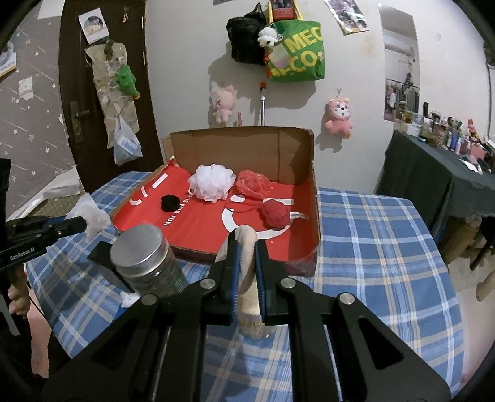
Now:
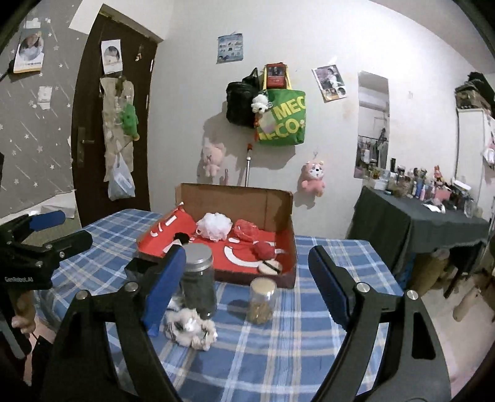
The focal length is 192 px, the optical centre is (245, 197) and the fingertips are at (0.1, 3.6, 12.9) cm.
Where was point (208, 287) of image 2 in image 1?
[169, 291]
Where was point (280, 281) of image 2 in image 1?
[293, 268]
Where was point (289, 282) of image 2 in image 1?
[307, 270]
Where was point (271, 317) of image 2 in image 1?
[273, 329]
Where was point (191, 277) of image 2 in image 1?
[137, 281]
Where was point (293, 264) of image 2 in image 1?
[314, 239]
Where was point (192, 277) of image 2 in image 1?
[138, 281]
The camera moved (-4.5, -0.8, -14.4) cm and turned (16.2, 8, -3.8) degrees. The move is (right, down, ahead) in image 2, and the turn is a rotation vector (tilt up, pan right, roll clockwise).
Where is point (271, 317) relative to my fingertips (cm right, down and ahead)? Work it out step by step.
In image 1: (273, 329)
Lens distortion: large, but it has little effect on this depth
Without the rotation = (273, 329) rotated by (-16.2, -8, 3.8) degrees = (237, 431)
Shift in y = 431 - 317 = 114 px
Pixels from centre = 431 - 197 = 234 px
Depth = (focal length * move down - pixels from centre * move ahead) / shift = (192 * (-0.8) - 234 * (-14.4)) / 114 = (-153.6 - (-3369.6)) / 114 = 3216 / 114 = 28.2 cm
Right of the camera ≈ 4.4 cm
Down from the camera ≈ 20.8 cm
From the fingertips = (right, down, depth) - fingertips = (4.4, 20.8, 28.2) - (0.1, 3.6, 12.9) = (4.3, 17.2, 15.3) cm
If I closed now, would that point be between the fingertips? no
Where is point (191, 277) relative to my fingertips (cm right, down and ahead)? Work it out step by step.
In image 1: (137, 281)
Lens distortion: too large to triangulate
Depth ≈ 24.2 cm
Right of the camera ≈ -7.7 cm
Down from the camera ≈ 11.2 cm
From the fingertips = (right, down, depth) - fingertips = (-7.7, 11.2, 24.2) - (0.1, 3.6, 12.9) = (-7.8, 7.6, 11.3) cm
If I closed now, would that point be between the fingertips? no
